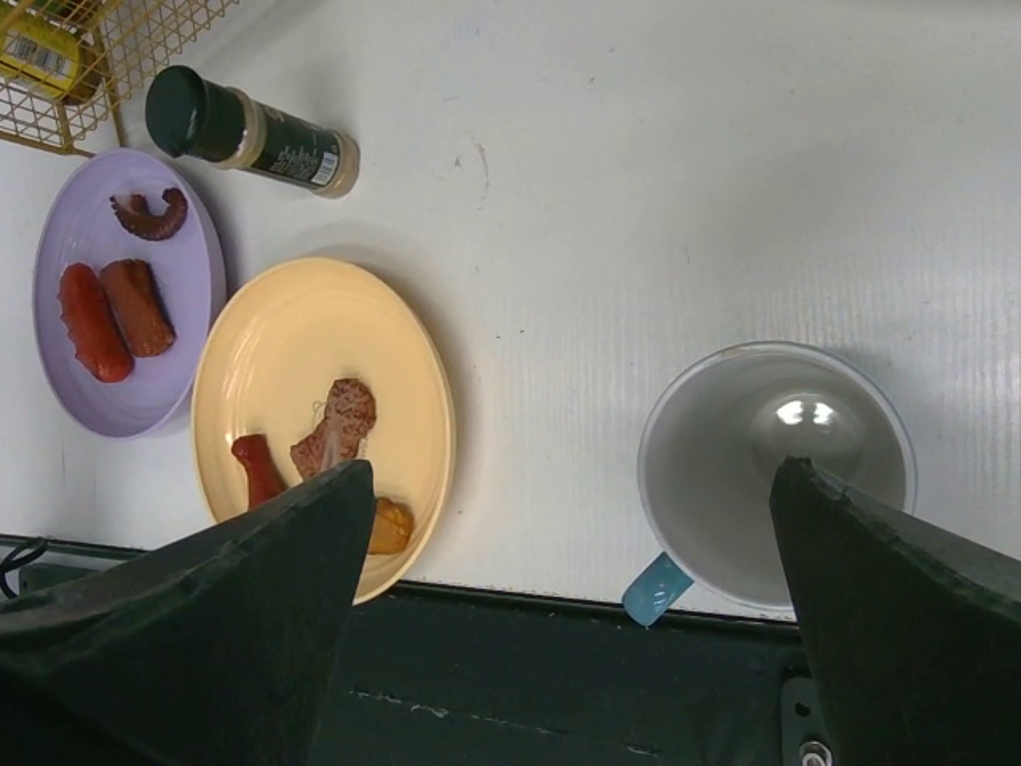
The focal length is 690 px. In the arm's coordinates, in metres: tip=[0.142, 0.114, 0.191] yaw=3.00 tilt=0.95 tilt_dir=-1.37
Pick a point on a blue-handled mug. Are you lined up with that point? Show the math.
Blue-handled mug: pixel (768, 402)
Where the gripper would land if lowered vertically: (723, 432)
Offset right in the picture ≈ 0.011 m
Offset up in the picture ≈ 0.011 m
Picture right, in the arm's axes = (cos(yaw), sin(yaw)) = (cos(3.00), sin(3.00)) = (-0.990, 0.141)
Picture up, in the arm's axes = (-sin(yaw), cos(yaw)) = (-0.141, -0.990)
Move = offset right · picture right + offset up · picture up = 0.011 · (-0.990, 0.141) + 0.011 · (-0.141, -0.990) = (-0.012, -0.009) m
Goal = tip + move = (0.142, 0.114) + (-0.012, -0.009) = (0.130, 0.105) m
Length of the move = √((-0.012)² + (-0.009)²) = 0.015 m
Lined up (within 0.02 m)? 0.015 < 0.02, so yes
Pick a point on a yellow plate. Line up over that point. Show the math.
Yellow plate: pixel (316, 326)
Where the gripper would land if lowered vertically: (723, 432)
Offset right in the picture ≈ -0.256 m
Offset up in the picture ≈ 0.054 m
Picture right, in the arm's axes = (cos(yaw), sin(yaw)) = (cos(3.00), sin(3.00)) = (-0.990, 0.141)
Picture up, in the arm's axes = (-sin(yaw), cos(yaw)) = (-0.141, -0.990)
Move = offset right · picture right + offset up · picture up = -0.256 · (-0.990, 0.141) + 0.054 · (-0.141, -0.990) = (0.246, -0.090) m
Goal = tip + move = (0.142, 0.114) + (0.246, -0.090) = (0.388, 0.024) m
Length of the move = √(0.246² + (-0.090)²) = 0.262 m
Lined up to begin with (within 0.02 m)? 0.262 ≥ 0.02, so no
